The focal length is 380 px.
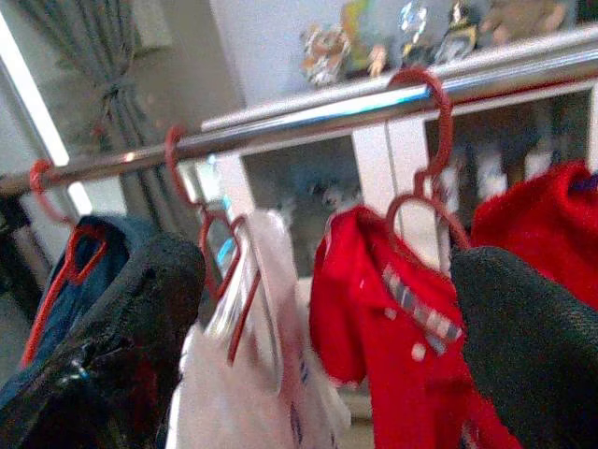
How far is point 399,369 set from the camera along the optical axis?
12.63 inches

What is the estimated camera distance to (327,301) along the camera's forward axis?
349 millimetres

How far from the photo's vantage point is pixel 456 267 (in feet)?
0.341

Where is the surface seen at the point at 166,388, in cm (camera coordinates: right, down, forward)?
(-2.5, 3.3, 7.4)

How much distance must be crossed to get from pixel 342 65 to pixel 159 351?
0.971 metres

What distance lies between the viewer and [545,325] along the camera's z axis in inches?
2.69

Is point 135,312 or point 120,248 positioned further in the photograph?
point 120,248

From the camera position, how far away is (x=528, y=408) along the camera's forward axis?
0.236ft

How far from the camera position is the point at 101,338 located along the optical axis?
6.2 centimetres

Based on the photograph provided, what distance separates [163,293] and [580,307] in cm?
7.9

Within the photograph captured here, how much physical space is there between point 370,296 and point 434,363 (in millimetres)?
72

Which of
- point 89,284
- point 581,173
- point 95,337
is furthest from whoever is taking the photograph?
point 89,284

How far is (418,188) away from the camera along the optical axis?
0.833 ft

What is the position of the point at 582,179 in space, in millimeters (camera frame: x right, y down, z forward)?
(197, -28, 261)

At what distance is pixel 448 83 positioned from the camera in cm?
22.4

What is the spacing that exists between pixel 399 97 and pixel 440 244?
603 millimetres

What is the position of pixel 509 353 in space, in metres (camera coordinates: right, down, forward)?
(0.044, 0.027, 0.078)

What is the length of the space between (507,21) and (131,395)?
98.2 centimetres

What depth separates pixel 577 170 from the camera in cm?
26.2

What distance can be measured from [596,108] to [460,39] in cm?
24.9

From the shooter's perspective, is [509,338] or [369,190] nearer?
[509,338]

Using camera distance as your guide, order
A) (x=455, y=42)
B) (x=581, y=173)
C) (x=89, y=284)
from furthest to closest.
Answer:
(x=455, y=42) → (x=89, y=284) → (x=581, y=173)

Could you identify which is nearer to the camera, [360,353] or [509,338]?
[509,338]
